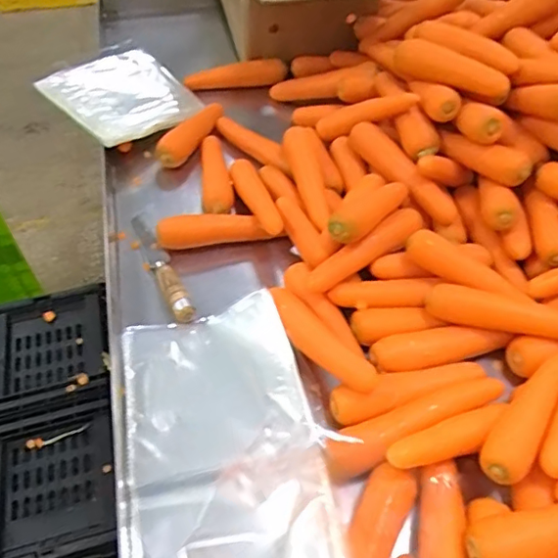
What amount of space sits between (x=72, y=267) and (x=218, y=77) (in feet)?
3.409

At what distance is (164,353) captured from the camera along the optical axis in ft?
2.058

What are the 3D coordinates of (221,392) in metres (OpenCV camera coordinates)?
(-0.062, 0.123, 0.596)

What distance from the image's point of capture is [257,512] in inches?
20.13

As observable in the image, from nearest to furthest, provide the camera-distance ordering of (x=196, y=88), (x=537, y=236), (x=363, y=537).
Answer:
(x=363, y=537) → (x=537, y=236) → (x=196, y=88)

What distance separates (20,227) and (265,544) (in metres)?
1.649

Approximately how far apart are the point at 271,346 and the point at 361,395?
11.8 cm

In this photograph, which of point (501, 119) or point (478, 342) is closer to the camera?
point (478, 342)

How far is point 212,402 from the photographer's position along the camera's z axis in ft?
1.930

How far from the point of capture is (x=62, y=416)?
73.9 cm

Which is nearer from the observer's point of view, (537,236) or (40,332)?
(537,236)

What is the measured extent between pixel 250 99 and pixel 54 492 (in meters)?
0.710

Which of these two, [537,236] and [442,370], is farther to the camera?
[537,236]

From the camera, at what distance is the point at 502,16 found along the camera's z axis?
0.809 m

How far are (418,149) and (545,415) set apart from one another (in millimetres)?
397

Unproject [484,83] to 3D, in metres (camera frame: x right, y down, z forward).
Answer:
(0.276, -0.263, 0.740)

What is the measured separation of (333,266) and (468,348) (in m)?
0.176

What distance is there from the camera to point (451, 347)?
60.8 centimetres

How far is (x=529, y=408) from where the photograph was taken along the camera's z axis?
525 millimetres

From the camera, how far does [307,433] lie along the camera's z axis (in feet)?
1.789

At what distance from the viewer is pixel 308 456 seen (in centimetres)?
53.5

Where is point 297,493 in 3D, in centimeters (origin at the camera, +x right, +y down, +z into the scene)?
(1.7, 20.1, 51.3)

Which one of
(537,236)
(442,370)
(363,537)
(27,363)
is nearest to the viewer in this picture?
(363,537)
